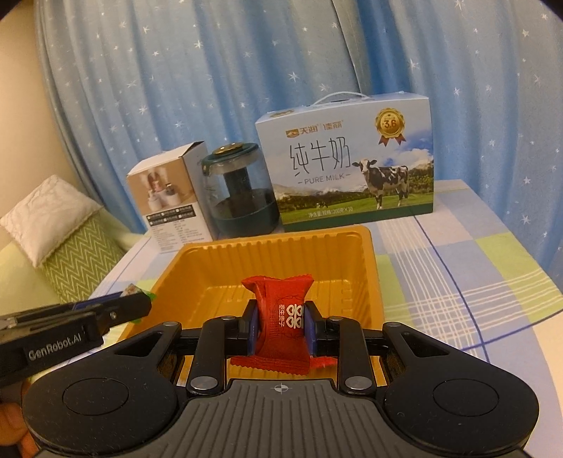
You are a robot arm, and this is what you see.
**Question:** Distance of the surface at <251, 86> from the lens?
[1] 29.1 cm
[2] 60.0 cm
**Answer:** 2

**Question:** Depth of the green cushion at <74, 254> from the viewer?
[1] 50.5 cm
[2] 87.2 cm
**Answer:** 2

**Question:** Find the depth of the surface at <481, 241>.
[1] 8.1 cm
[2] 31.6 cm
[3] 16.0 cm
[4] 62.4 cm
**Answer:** 2

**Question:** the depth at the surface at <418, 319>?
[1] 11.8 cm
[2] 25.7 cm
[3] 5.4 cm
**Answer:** 2

